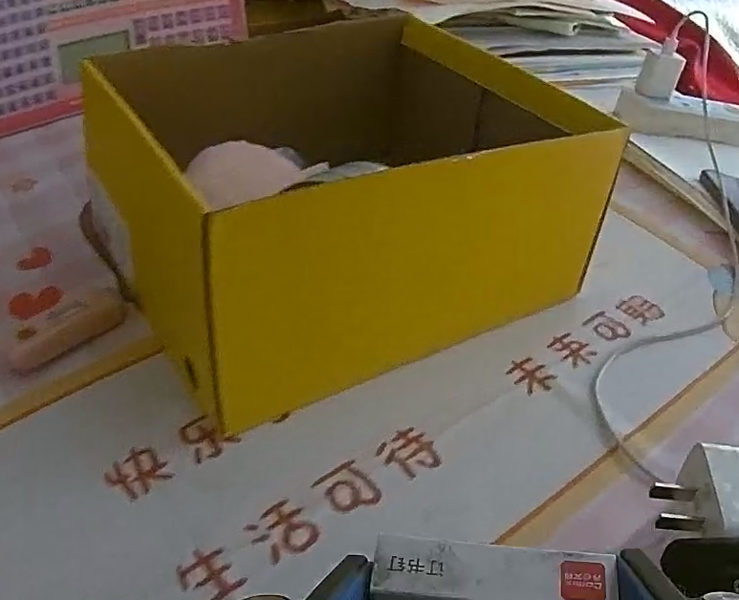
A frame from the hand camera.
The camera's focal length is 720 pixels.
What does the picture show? A gripper holds a small box with Chinese writing near an open yellow box on a cluttered table with a printed cover.
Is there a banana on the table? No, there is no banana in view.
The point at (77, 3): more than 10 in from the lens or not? Yep
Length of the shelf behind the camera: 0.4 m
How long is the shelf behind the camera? The shelf behind the camera is 0.4 m long.
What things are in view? A yellow open box with some items inside, a white cable, white plugs, a power strip, a stack of papers, a small box with Chinese writing held by the gripper, and a printed table cover.
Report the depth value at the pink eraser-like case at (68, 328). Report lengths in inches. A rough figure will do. 14 in
